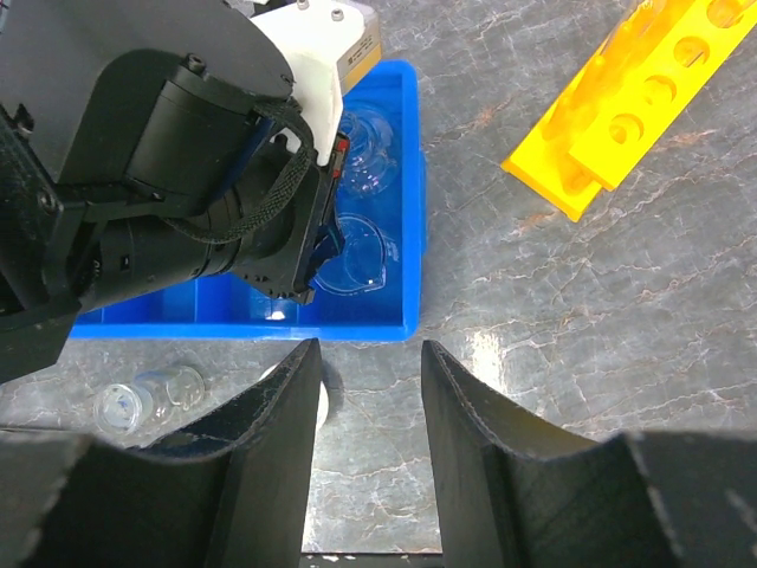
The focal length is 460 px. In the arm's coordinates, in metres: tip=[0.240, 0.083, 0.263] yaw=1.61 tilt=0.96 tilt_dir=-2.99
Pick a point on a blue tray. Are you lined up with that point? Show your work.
Blue tray: at (217, 307)
Where the gripper would land if lowered vertically: (412, 336)
Offset right in the picture ~ -0.168 m
Offset up in the picture ~ 0.024 m
Picture right, in the arm's axes = (cos(yaw), sin(yaw)) = (cos(1.61), sin(1.61)) = (-0.039, 0.999)
Picture up, in the arm's axes = (-sin(yaw), cos(yaw)) = (-0.999, -0.039)
Move = offset right * picture right + offset up * picture up = -0.168 * (-0.039, 0.999) + 0.024 * (-0.999, -0.039) = (-0.017, -0.169) m
Target = tip + move = (0.240, 0.083) + (-0.017, -0.169) = (0.223, -0.086) m
Length of the move = sqrt((-0.017)**2 + (-0.169)**2) = 0.170 m
Lined up (within 0.02 m)? 0.170 >= 0.02, so no
